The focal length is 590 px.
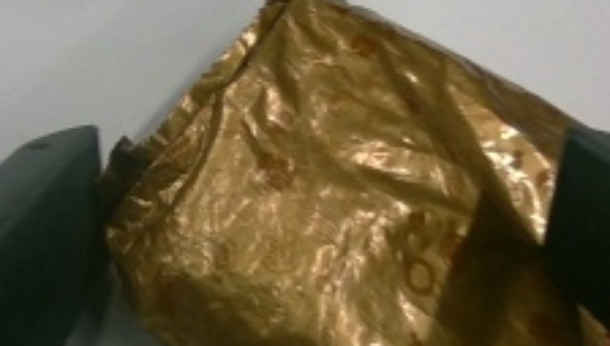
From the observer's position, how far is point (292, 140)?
9.2 centimetres

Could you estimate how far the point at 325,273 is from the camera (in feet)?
0.268

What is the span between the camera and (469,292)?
8.6 centimetres

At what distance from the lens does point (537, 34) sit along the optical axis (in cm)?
16.8

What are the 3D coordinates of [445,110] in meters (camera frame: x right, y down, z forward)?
(0.023, -0.010, 0.097)

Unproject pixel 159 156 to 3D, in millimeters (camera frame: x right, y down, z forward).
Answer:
(-22, -2, 90)

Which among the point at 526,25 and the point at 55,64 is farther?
the point at 526,25

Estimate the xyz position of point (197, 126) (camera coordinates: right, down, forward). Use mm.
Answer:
(-17, -7, 91)

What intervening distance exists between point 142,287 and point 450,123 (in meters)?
0.054

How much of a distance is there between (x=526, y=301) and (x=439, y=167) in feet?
0.077

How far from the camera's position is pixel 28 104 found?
111 mm

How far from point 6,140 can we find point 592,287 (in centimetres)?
10.0

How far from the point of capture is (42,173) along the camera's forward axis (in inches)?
2.94

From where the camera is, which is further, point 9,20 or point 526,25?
point 526,25

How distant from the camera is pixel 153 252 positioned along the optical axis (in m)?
0.081

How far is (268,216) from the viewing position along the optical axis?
0.279 feet

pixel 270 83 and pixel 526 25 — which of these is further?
pixel 526 25

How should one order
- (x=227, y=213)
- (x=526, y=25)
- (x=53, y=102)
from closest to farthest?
(x=227, y=213) → (x=53, y=102) → (x=526, y=25)

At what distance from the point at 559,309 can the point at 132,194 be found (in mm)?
64

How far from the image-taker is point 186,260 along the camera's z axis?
80 mm

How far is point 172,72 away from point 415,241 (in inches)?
2.59

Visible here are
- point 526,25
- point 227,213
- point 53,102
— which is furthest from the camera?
point 526,25

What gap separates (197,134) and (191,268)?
0.072 feet
